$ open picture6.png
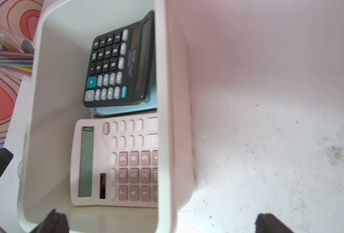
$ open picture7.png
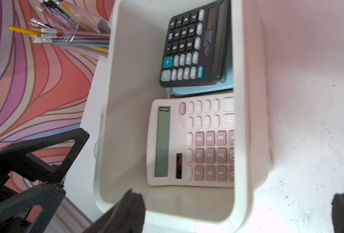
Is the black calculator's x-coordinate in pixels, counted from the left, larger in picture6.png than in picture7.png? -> No
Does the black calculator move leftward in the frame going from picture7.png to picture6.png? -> Yes
